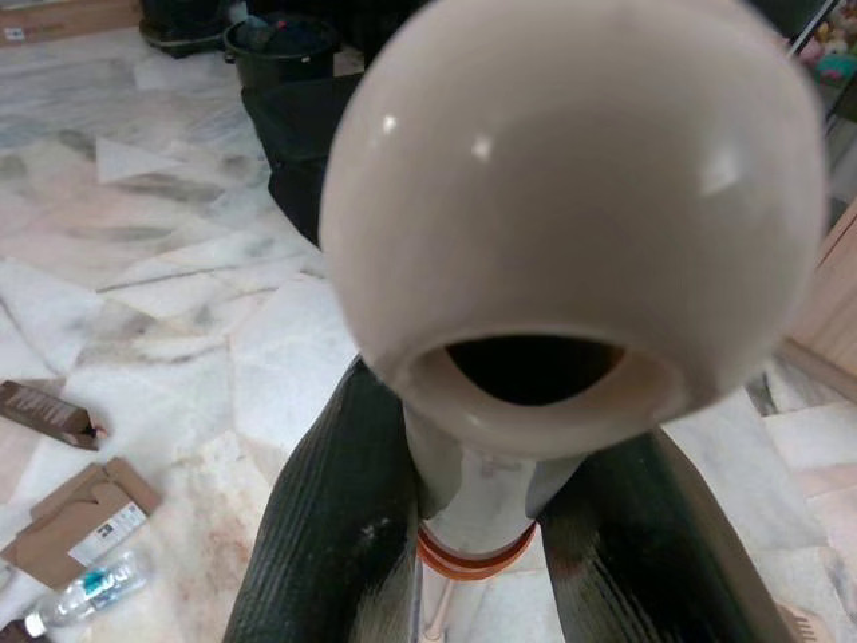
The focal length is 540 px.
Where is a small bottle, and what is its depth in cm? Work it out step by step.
Pixel: (109, 583)
Edges: (78, 577), (97, 610)
Span in the image = √((97 − 78)² + (610 − 577)²) = 38 px
Physical span ≈ 4.8 cm
Depth = focal length × physical span ÷ span in the image = 540 × 4.8 ÷ 38 = 68.2 cm
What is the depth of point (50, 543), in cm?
67.9
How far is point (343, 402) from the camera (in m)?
0.074
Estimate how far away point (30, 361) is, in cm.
95.2
